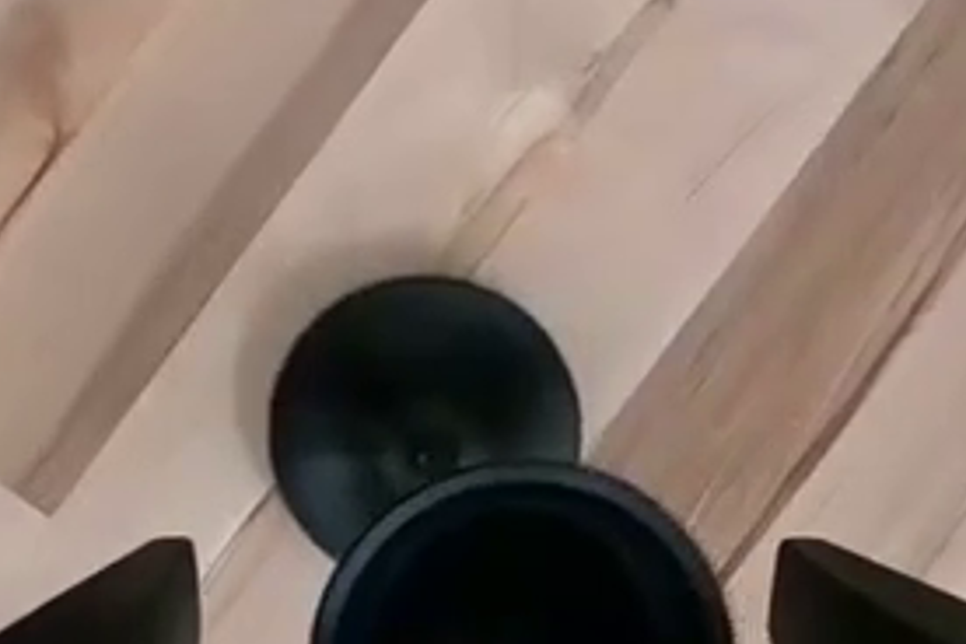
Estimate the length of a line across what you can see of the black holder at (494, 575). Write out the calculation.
True size ~ 3.0 cm
Edge pixels: (325, 603), (691, 543)
Size in pixels = sqrt((691 - 325)**2 + (603 - 543)**2) = 371 px
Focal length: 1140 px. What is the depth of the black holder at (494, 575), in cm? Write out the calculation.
Depth = focal length * true size / size in pixels = 1140 * 3.0 / 371 = 9.2 cm
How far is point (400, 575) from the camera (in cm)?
9.2
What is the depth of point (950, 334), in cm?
25.6
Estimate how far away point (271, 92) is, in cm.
24.9
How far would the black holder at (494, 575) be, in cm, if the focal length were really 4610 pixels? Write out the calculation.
Depth = focal length * true size / size in pixels = 4610 * 3.0 / 371 = 37.3 cm
